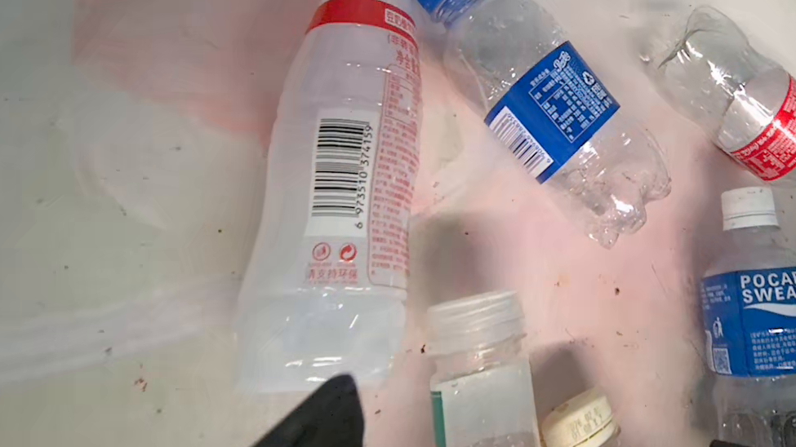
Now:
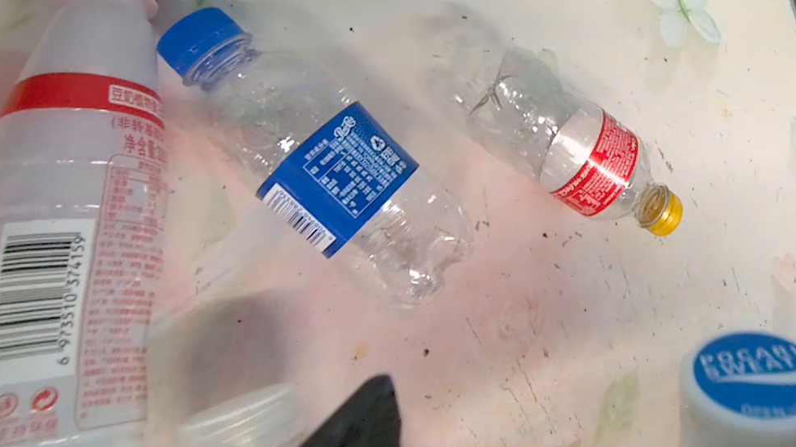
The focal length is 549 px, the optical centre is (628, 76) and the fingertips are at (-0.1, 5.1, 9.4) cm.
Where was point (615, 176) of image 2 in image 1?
out of view
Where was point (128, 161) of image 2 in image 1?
[399, 71]
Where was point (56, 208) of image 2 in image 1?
[353, 100]
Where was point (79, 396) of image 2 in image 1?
[370, 256]
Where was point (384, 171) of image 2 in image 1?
[594, 103]
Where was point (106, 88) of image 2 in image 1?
[382, 11]
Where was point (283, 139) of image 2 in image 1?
[511, 68]
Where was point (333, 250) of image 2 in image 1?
[547, 175]
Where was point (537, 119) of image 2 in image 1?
[724, 75]
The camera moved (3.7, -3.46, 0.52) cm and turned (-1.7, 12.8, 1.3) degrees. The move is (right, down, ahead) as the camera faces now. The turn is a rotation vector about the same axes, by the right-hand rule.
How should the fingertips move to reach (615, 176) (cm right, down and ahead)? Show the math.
In image 1: out of view, so can't triangulate
Depth by eye: about 33.9 cm
Right of the camera: about -0.8 cm
Down from the camera: about 5.7 cm
Offset = (right, down, depth) - fingertips = (-0.8, 5.7, 33.9) - (-0.1, 5.1, 9.4) = (-0.7, 0.6, 24.5) cm
Is that point where the fingertips would close? no
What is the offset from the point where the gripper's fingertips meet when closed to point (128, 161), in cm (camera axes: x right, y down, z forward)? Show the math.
In image 1: (399, 71)
Lens distortion: small
Without the rotation = (399, 71) rotated by (1.7, -12.8, -1.3) degrees = (237, 60)
Parallax in x = 237 - 128 = 109 px
Pixels from centre = 237 - 628 = -391 px
Depth = (focal length * move right - pixels from centre * move ahead) / parallax = (549 * 3.7 - (-391) * 0.52) / 109 = (2031.3 - (-203.32)) / 109 = 2234.62 / 109 = 20.5 cm
Right of the camera: about -18.6 cm
Down from the camera: about 2.9 cm
Offset = (right, down, depth) - fingertips = (-18.6, 2.9, 20.5) - (-0.1, 5.1, 9.4) = (-18.5, -2.2, 11.1) cm
Is that point where the fingertips would close? no
